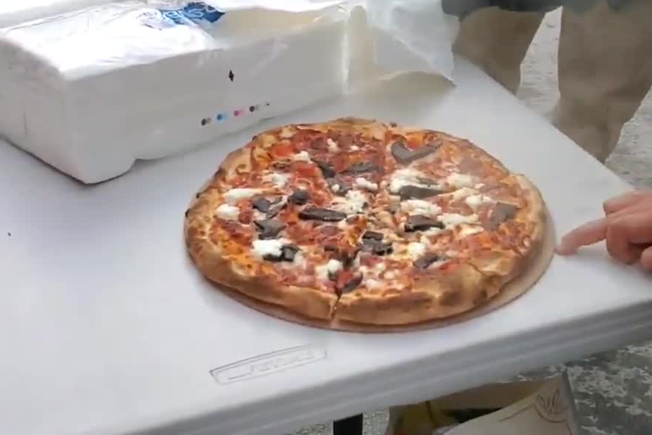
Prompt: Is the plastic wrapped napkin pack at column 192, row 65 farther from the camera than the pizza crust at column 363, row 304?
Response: yes

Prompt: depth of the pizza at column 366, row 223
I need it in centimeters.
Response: 133.2 centimeters

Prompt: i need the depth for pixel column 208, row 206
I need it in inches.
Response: 52.1 inches

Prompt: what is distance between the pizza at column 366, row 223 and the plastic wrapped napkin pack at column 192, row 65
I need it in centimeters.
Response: 23.1 centimeters

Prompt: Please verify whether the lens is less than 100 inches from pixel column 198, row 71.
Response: yes

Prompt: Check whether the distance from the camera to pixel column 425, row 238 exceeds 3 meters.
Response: no

